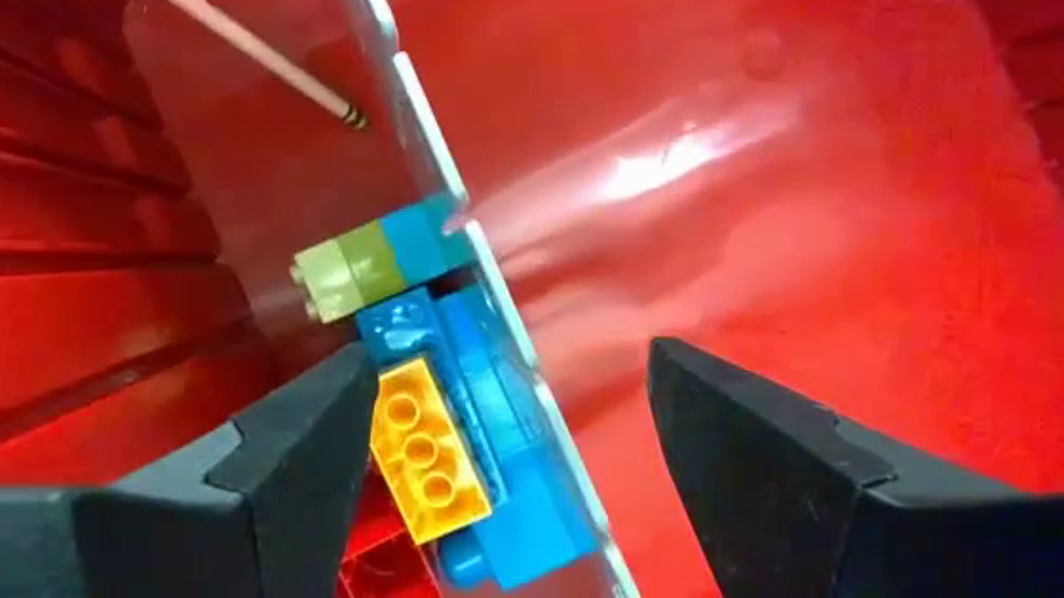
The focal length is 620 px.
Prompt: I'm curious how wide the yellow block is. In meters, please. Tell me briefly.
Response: 0.030 m

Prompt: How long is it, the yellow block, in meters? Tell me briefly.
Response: Roughly 0.058 m at its longest.

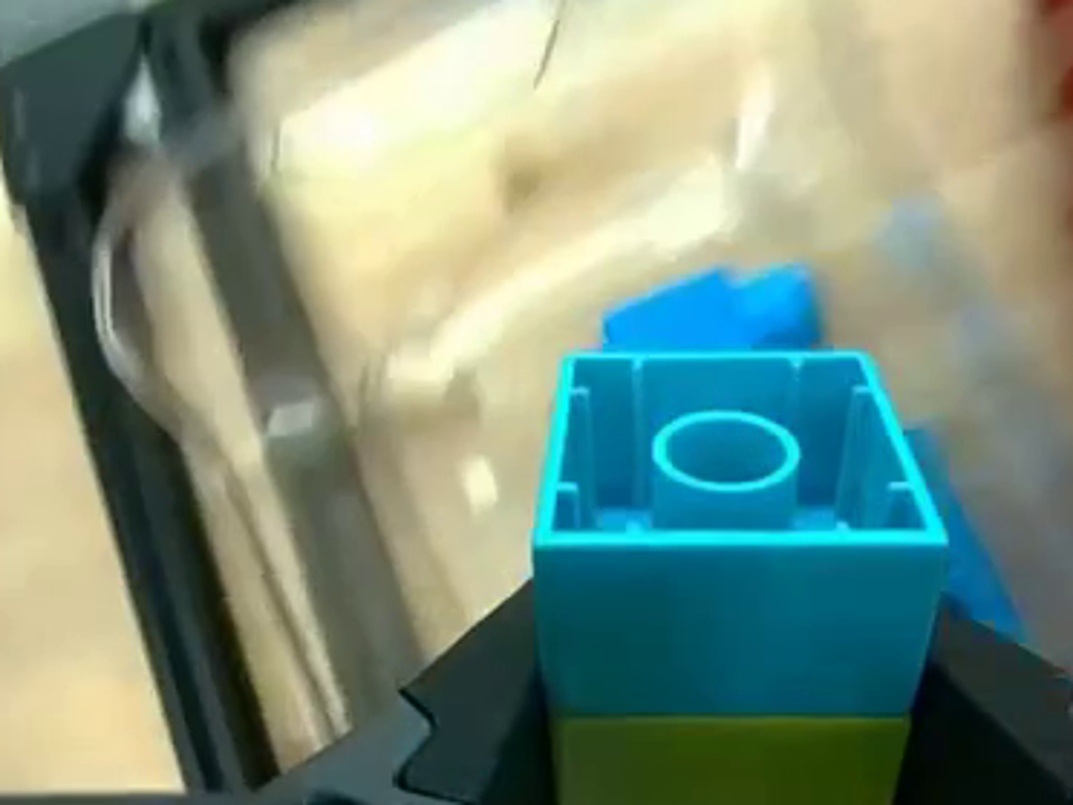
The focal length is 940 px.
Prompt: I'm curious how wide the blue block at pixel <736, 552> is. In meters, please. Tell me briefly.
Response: 0.031 m

